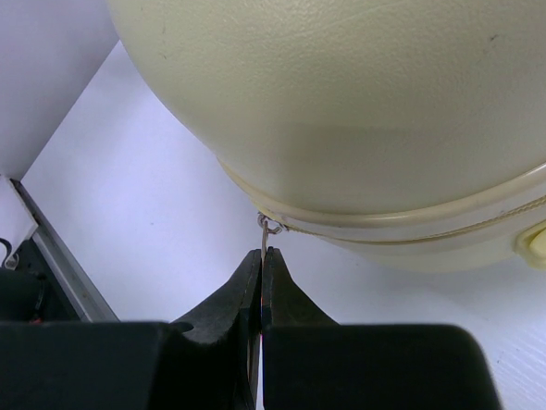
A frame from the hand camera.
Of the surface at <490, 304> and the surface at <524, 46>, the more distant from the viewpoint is the surface at <490, 304>.
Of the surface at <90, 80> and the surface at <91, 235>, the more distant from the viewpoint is the surface at <90, 80>.
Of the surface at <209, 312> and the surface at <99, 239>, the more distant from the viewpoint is the surface at <99, 239>.
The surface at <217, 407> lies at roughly 2.2 inches from the camera.
